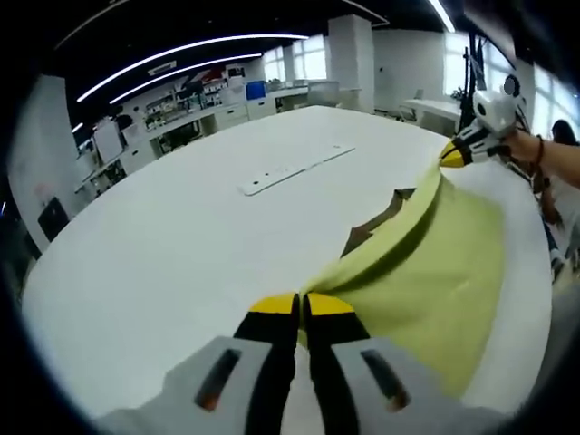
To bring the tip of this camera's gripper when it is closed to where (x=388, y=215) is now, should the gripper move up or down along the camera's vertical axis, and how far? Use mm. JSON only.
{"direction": "up", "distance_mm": 48}

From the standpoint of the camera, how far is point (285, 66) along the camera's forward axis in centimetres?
479.7

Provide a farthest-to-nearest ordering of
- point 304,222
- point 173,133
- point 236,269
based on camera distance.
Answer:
point 173,133 → point 304,222 → point 236,269

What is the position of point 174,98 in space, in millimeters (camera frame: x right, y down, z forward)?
(-3847, -3562, 4197)

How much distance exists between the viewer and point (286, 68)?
15.799 ft

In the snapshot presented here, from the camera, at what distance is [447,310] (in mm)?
121

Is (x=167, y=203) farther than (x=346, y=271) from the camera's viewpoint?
Yes

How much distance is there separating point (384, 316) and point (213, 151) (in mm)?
626

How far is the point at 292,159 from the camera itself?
1.406 ft

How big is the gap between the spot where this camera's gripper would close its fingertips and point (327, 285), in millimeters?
25

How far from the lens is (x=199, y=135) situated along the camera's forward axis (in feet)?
8.40

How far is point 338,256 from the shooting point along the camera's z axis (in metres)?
0.21

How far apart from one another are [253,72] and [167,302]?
7.38m

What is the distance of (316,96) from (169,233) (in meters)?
2.66

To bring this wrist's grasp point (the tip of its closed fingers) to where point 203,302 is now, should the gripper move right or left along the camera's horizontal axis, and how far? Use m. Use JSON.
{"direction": "left", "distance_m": 0.104}

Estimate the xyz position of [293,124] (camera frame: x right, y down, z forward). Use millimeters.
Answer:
(-21, -345, 689)

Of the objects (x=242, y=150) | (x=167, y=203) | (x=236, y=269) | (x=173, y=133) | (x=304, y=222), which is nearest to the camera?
(x=236, y=269)

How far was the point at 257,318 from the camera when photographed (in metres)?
0.08

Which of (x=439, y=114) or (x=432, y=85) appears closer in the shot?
(x=439, y=114)

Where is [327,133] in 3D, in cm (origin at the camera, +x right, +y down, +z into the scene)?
(9.1, -24.8, 55.6)

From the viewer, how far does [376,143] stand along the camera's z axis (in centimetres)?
47.5

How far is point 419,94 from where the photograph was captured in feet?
7.16

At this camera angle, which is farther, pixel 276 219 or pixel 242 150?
pixel 242 150

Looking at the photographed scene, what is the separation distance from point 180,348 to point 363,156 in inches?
18.91

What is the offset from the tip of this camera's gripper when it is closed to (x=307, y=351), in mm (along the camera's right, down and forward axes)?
(10, 69, 10)

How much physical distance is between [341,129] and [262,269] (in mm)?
547

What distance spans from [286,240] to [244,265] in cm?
6.2
